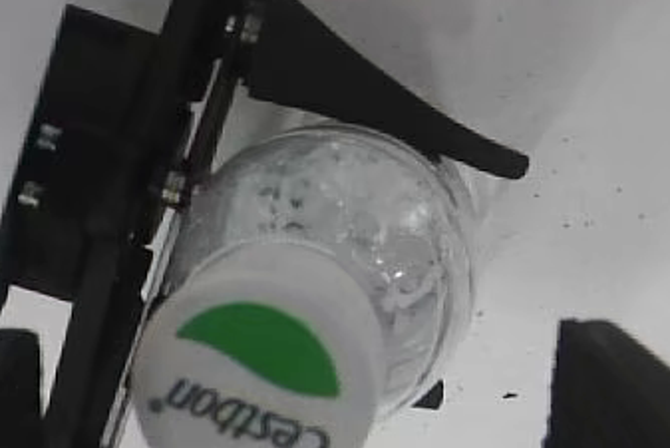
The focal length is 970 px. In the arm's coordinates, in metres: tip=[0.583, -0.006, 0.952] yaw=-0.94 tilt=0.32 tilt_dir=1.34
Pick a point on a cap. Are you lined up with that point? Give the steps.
Cap: pixel (255, 373)
Going straight down, the gripper lands at: (299, 397)
Offset right in the image ≈ -0.005 m
Offset up in the image ≈ 0.004 m
Image right, in the arm's axes = (cos(yaw), sin(yaw)) = (cos(-0.94), sin(-0.94)) = (0.590, -0.808)
Image up, in the arm's axes = (-sin(yaw), cos(yaw)) = (0.808, 0.590)
Move = offset right · image right + offset up · image up = -0.005 · (0.590, -0.808) + 0.004 · (0.808, 0.590) = (0.000, 0.006) m
Target = tip + move = (0.583, -0.006) + (0.000, 0.006) = (0.583, 0.000) m
Distance to move = √(0.000² + 0.006²) = 0.006 m
Lined up (within 0.02 m)? 0.006 < 0.02, so yes
